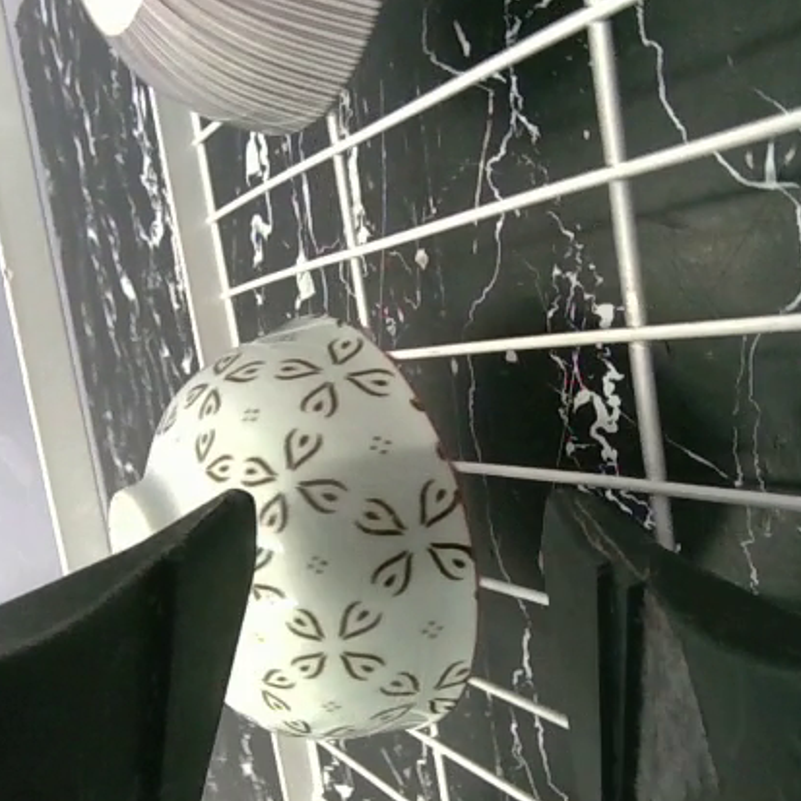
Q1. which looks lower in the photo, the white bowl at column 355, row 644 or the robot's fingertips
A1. the white bowl at column 355, row 644

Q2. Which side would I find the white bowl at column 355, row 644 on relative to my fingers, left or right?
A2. left

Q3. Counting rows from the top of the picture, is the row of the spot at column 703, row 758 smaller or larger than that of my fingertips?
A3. larger

